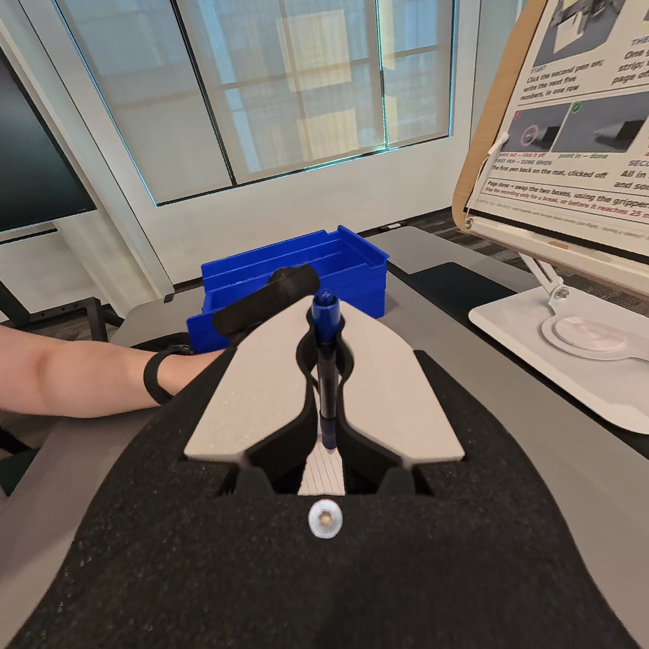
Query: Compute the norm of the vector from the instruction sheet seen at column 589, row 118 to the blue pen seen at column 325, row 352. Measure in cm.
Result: Looks like 29.7 centimeters.
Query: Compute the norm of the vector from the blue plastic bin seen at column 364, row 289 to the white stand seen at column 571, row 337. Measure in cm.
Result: Looks like 25.2 centimeters.
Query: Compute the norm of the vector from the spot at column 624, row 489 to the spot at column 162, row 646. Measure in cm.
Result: Looks like 30.6 centimeters.
